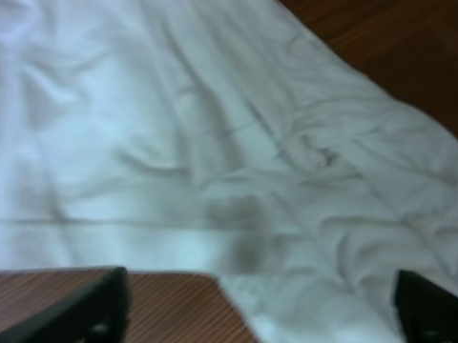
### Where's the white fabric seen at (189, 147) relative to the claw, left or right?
Pretty sure it's left.

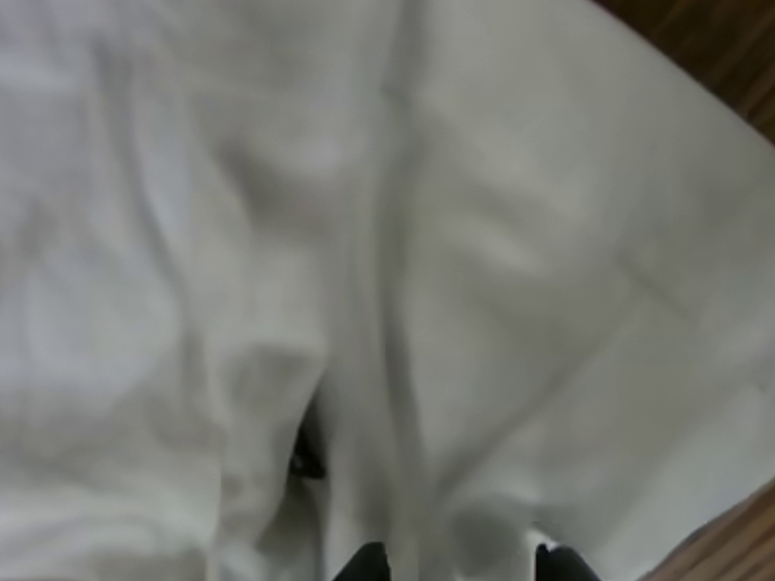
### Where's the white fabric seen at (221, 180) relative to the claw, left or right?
Pretty sure it's left.

